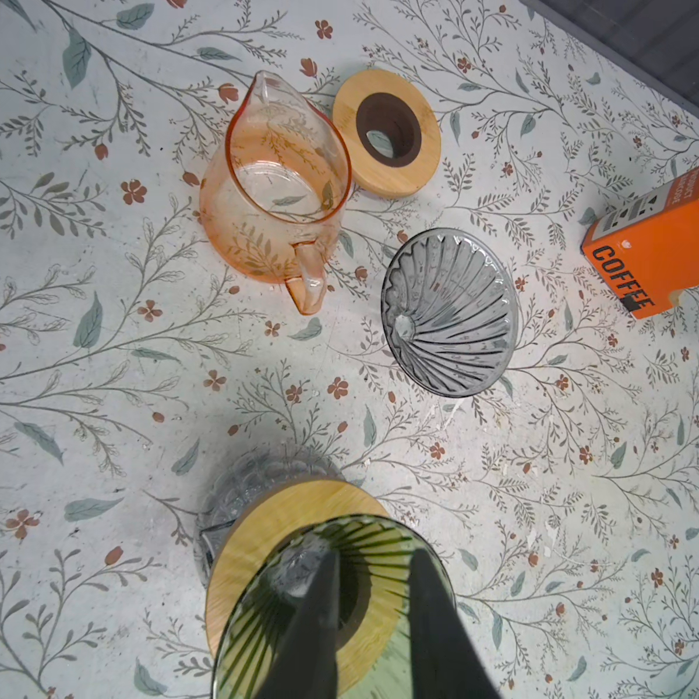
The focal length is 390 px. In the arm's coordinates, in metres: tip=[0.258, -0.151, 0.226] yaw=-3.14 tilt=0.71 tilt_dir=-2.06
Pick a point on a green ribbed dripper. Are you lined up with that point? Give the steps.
Green ribbed dripper: at (250, 617)
Where the gripper would land, going straight down: (287, 491)
Offset right in the picture ~ -0.018 m
Offset up in the picture ~ -0.039 m
Picture right, in the arm's axes = (cos(yaw), sin(yaw)) = (cos(-3.14), sin(-3.14)) = (-1.000, -0.002)
Picture up, in the arm's axes = (-sin(yaw), cos(yaw)) = (0.002, -1.000)
Move = offset right * picture right + offset up * picture up = -0.018 * (-1.000, -0.002) + (-0.039) * (0.002, -1.000) = (0.018, 0.039) m
New position = tip + move = (0.258, -0.151) + (0.018, 0.039) = (0.276, -0.112) m
Distance to move = sqrt(0.018**2 + 0.039**2) = 0.043 m
Lined up (within 0.02 m)? 0.043 >= 0.02, so no
